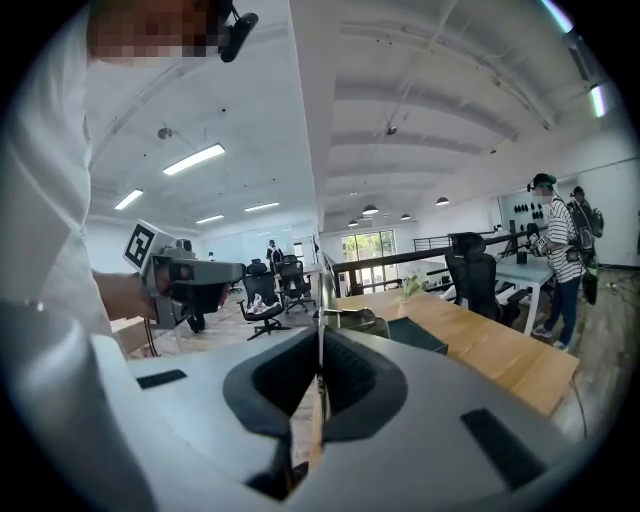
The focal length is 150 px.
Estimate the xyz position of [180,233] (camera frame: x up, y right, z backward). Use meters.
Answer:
(0.779, -5.227, -4.477)

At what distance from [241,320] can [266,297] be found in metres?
1.081

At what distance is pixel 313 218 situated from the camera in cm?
557.5

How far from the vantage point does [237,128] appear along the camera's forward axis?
216.7 cm

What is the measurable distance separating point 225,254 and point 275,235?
6.700ft

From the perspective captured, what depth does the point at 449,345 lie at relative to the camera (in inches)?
15.92

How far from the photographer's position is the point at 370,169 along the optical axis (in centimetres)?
450.0

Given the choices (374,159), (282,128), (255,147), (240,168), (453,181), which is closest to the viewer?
(282,128)

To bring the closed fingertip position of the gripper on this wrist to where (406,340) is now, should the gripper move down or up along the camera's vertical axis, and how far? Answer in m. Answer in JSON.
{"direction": "down", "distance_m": 0.241}

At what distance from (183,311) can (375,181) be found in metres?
6.299

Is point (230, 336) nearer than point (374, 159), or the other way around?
point (230, 336)

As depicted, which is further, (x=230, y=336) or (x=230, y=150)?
(x=230, y=150)

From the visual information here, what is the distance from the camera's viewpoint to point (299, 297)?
2937 millimetres

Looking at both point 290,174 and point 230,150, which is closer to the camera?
point 230,150

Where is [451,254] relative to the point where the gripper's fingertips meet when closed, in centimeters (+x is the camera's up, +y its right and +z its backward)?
(5.0, 108.1, -89.5)

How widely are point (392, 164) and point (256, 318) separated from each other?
547.6 cm

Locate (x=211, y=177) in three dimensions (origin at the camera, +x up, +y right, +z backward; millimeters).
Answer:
(2184, -3071, -3492)

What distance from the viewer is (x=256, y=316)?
5.607 feet

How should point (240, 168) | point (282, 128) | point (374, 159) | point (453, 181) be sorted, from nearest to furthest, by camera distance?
point (282, 128)
point (240, 168)
point (374, 159)
point (453, 181)

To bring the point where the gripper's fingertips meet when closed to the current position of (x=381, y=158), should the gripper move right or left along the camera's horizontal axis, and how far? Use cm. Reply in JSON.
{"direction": "right", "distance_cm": 185.8}

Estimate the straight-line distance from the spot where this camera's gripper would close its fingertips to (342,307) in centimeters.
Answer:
95.2

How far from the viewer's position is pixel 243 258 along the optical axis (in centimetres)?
515.9

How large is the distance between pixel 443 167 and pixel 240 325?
25.002 feet

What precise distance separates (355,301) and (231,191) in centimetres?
543.5

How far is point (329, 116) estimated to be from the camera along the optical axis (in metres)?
0.897

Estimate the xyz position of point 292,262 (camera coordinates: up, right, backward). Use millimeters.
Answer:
(-155, -503, -2778)

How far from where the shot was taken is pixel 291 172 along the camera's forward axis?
4.242 metres
